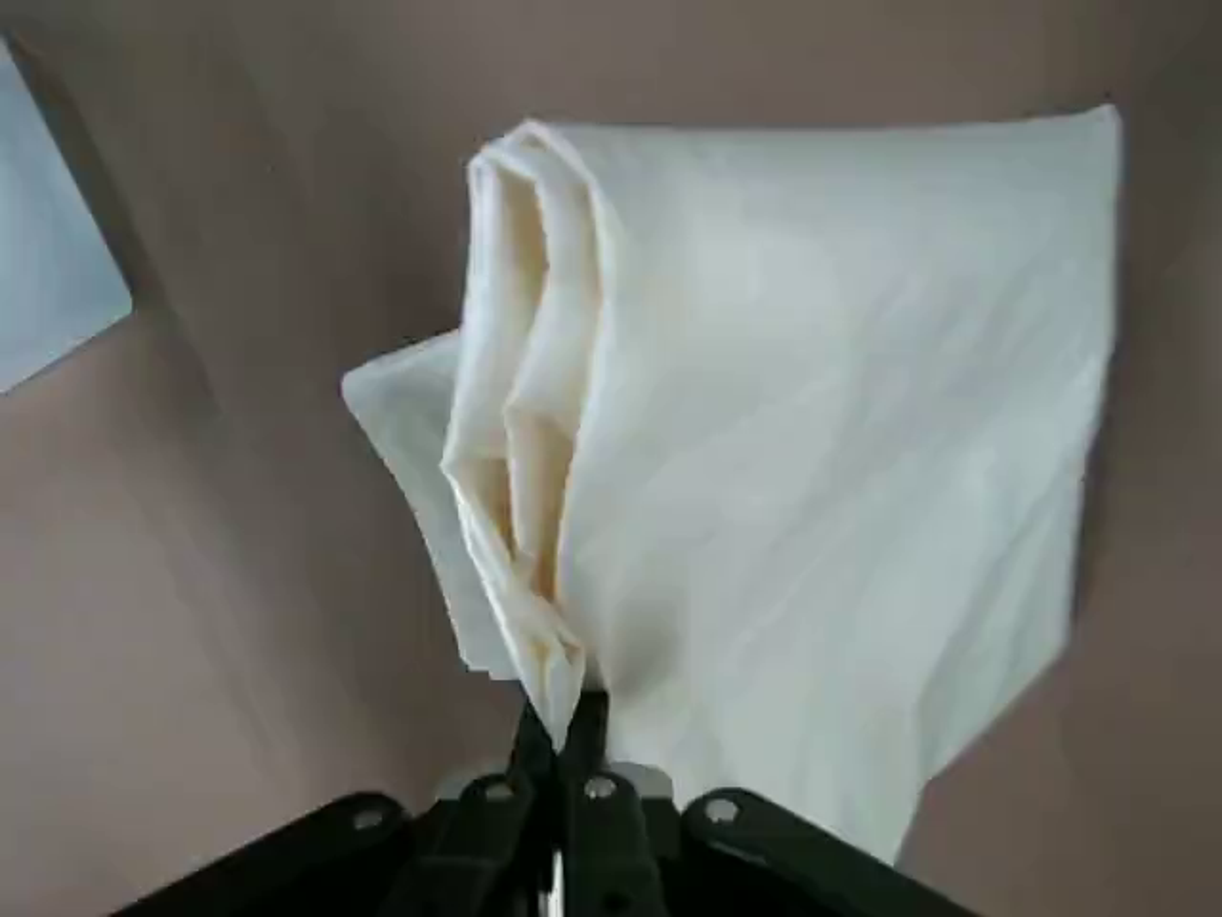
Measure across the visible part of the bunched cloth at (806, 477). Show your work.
True span ~ 40.2 cm
Edges: (385, 462), (1084, 487)
Span in pixels = sqrt((1084 - 385)**2 + (487 - 462)**2) = 699 px
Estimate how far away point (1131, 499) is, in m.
0.36
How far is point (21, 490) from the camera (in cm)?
66.7
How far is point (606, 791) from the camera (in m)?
0.11
